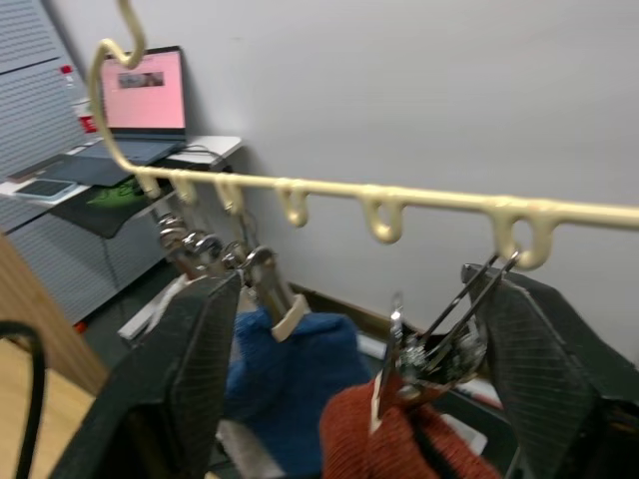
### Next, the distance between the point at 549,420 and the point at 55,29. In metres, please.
1.495m.

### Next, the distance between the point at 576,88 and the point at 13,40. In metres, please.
1.349m.

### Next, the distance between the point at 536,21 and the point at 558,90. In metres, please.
0.101m.

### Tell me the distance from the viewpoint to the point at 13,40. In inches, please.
41.3in.

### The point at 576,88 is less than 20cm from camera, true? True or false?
False.

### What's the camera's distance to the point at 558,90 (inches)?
21.7in.

